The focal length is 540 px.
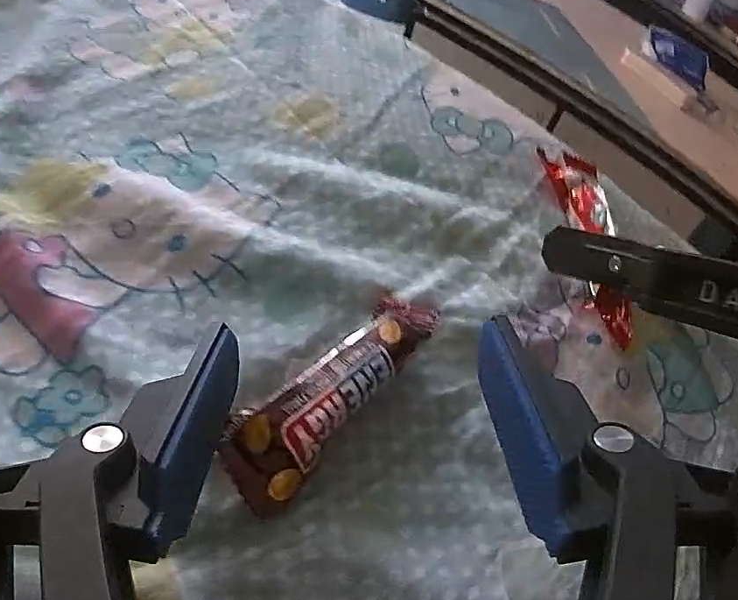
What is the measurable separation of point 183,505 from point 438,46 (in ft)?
2.90

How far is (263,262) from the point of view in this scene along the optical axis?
0.17 meters

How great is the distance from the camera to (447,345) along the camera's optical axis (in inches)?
6.92

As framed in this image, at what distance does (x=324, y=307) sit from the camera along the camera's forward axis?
170 millimetres

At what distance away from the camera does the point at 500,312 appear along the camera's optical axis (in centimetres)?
18.8

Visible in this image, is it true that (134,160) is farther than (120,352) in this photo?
Yes

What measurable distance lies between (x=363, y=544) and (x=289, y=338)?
0.212 ft

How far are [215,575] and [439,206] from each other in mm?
161

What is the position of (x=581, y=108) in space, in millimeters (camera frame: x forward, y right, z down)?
(735, 327, -280)

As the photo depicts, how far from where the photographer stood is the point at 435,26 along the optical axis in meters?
0.80

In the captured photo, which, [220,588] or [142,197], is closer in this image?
[220,588]

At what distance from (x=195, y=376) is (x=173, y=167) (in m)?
0.12

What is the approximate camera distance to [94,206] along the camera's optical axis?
0.540 ft

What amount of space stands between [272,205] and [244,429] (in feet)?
0.31

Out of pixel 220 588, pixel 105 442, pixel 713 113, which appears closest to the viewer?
pixel 105 442

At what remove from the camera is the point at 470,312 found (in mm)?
184

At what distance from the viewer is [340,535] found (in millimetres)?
128

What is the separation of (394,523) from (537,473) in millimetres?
63

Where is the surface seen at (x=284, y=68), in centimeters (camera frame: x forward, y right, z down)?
(25.1, -4.2, -11.5)

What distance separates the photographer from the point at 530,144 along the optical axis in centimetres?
26.7

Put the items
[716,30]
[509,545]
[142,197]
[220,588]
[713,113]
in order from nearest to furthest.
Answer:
[220,588]
[509,545]
[142,197]
[713,113]
[716,30]

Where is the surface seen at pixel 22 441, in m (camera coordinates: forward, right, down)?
(0.115, -0.088, 0.040)

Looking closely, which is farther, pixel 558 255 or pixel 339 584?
pixel 558 255
